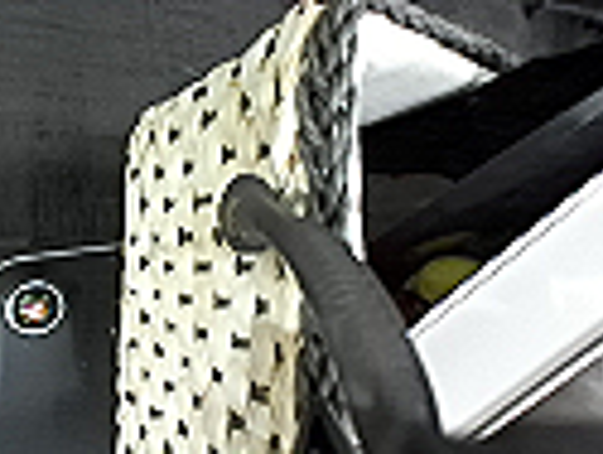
1. What's the range from the camera to the point at (16, 103)?
0.663 m
2. Give me the direct distance from the point at (84, 65) to the point at (31, 45).
0.084 m
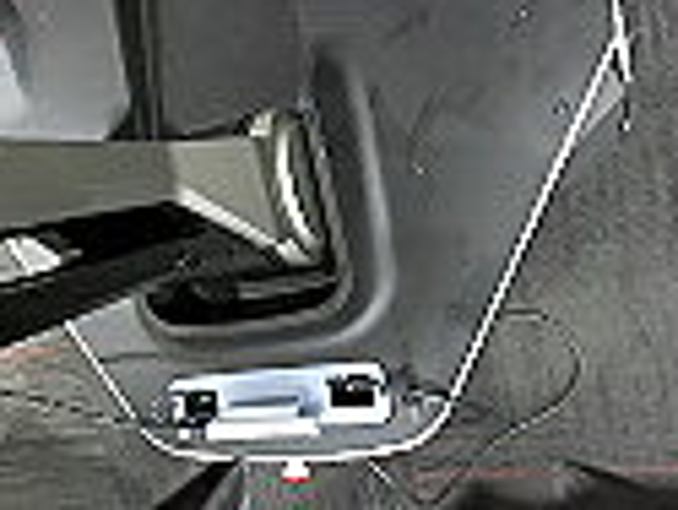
3. What's the range from the camera to the point at (420, 311)?
0.400 m
4. Give me the direct distance from the point at (420, 311) to the point at (187, 127).
0.296 m
